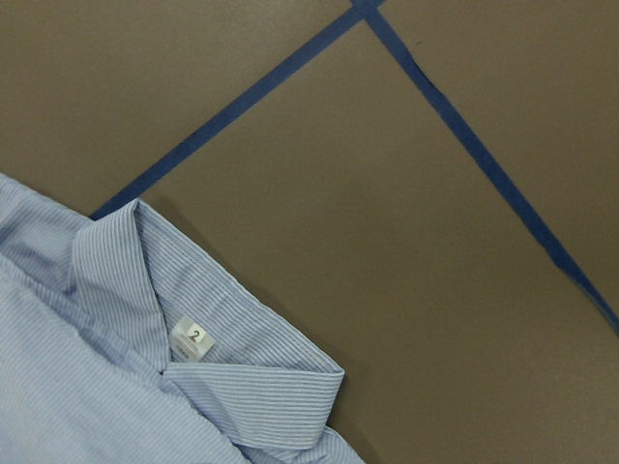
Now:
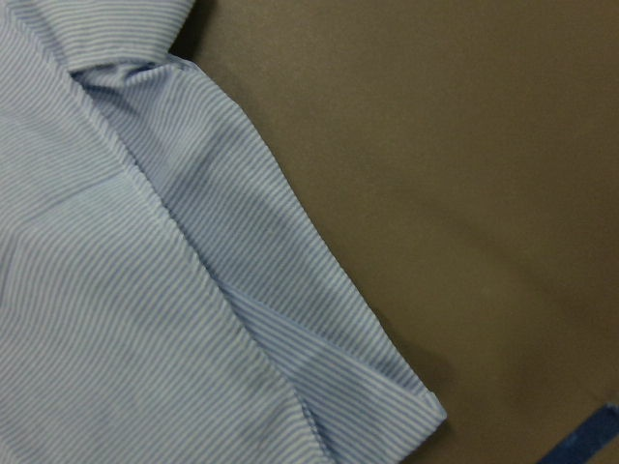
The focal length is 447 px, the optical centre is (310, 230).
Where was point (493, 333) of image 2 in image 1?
out of view
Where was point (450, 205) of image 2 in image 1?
out of view
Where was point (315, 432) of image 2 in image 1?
out of view
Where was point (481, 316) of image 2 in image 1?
out of view
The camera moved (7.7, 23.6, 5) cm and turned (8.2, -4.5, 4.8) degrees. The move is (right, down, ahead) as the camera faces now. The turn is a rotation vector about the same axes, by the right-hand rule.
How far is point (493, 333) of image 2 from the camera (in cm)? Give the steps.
Same point in image 1: out of view, so can't triangulate
Estimated depth ≈ 16.4 cm
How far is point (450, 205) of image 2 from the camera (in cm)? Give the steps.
Same point in image 1: out of view, so can't triangulate
Estimated depth ≈ 17.3 cm
